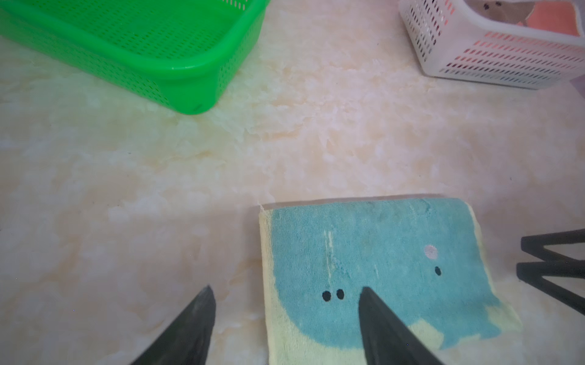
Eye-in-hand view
Out of the white basket seen at (470, 47) and the towel seen at (405, 247), the TCP is closer to the towel.
Along the gripper's own axes, the green basket seen at (171, 50) is offset from the fingertips by 16cm to the left, 11cm up and 28cm forward.
